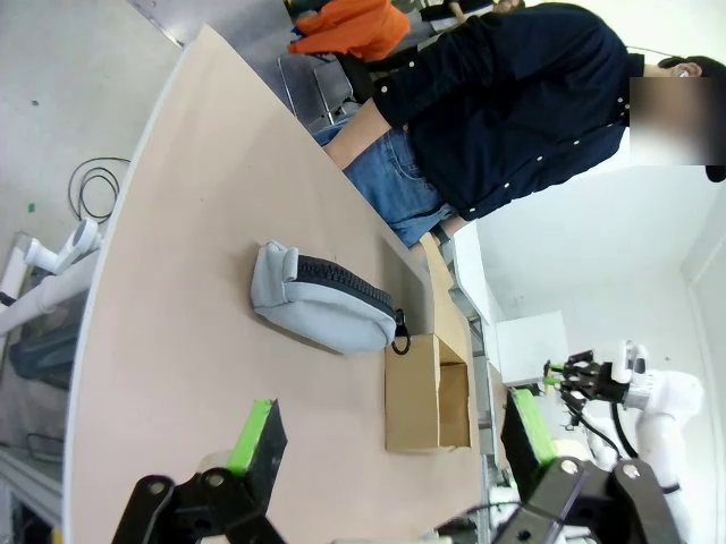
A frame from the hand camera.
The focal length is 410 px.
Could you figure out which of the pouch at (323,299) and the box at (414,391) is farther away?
the box
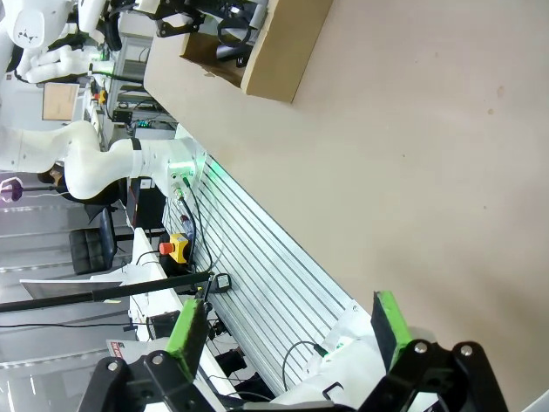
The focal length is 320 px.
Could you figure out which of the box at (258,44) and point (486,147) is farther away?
the box at (258,44)
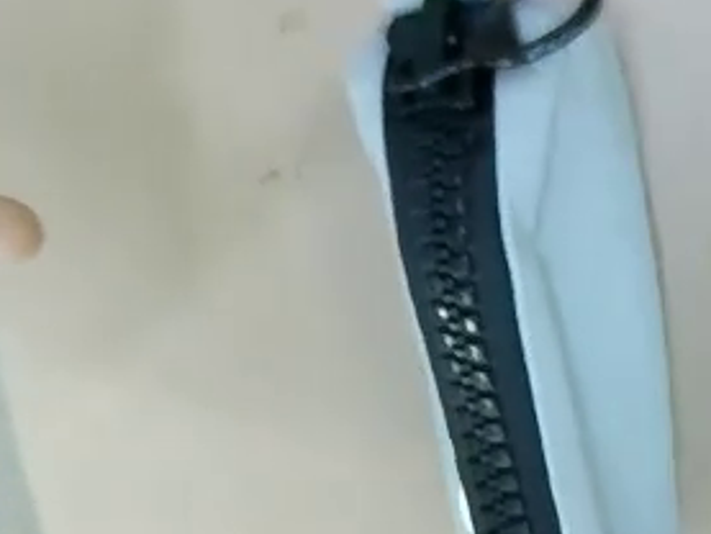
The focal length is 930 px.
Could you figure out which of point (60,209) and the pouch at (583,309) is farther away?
point (60,209)
